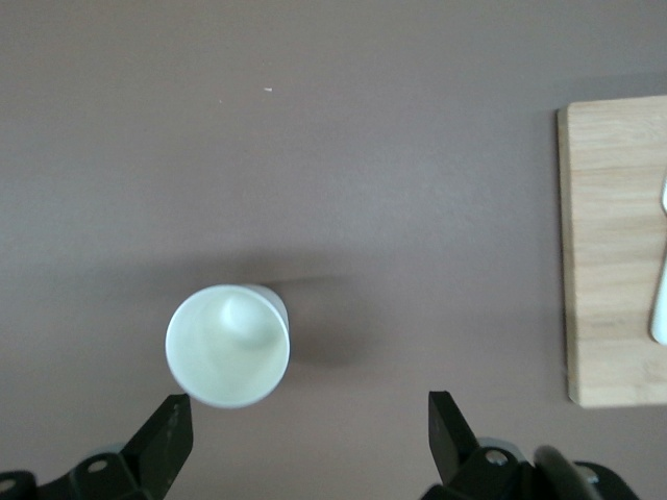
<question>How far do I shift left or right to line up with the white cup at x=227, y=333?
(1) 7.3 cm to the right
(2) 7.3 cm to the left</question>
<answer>(2) 7.3 cm to the left</answer>
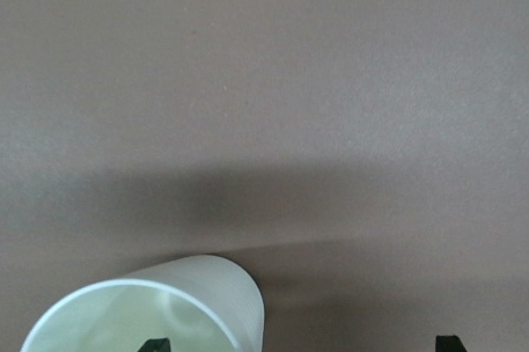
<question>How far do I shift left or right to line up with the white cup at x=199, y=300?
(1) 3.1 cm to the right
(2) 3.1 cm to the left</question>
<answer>(2) 3.1 cm to the left</answer>
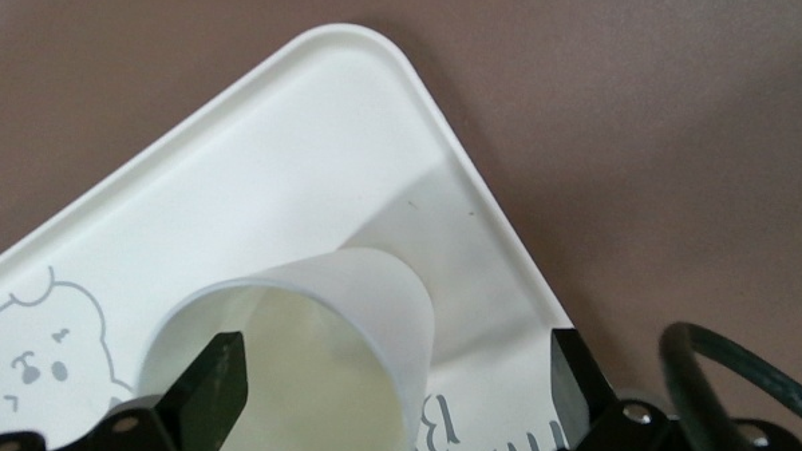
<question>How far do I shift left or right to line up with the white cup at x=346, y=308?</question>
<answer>1.3 cm to the left</answer>
